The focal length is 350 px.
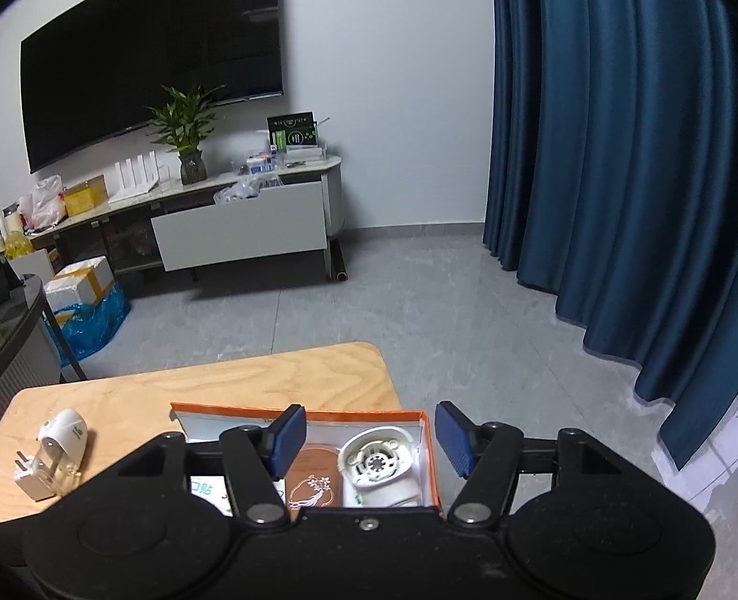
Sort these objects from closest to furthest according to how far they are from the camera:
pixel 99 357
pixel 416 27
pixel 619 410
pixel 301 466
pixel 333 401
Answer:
pixel 301 466, pixel 333 401, pixel 619 410, pixel 99 357, pixel 416 27

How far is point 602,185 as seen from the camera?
2.693 ft

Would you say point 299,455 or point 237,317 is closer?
point 299,455

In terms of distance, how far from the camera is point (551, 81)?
34.54 inches

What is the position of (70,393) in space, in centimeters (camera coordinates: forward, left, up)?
(33.8, 40.3, -11.6)

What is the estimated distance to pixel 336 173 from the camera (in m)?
1.241

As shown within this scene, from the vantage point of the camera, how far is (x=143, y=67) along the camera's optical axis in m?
1.004

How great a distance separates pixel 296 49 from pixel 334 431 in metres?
1.475

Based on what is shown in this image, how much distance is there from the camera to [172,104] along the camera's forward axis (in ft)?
3.567

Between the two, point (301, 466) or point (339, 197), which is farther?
point (339, 197)

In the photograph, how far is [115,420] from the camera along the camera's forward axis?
307 millimetres

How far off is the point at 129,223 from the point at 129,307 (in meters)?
0.356

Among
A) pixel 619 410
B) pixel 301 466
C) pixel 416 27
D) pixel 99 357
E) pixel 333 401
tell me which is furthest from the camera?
pixel 416 27

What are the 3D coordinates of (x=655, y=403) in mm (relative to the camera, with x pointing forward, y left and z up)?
(721, -803, -271)

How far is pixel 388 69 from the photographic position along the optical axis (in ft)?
4.108

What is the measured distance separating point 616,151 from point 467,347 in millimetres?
730

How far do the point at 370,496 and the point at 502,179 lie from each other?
140.1 cm

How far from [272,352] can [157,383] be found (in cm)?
64.8

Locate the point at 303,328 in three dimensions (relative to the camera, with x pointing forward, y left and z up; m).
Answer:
(1.102, 0.204, -0.088)

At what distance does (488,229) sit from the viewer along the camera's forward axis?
4.958ft

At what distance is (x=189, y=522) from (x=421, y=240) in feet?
5.463

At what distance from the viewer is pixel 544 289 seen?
1.255 metres

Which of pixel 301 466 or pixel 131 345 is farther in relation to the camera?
pixel 131 345
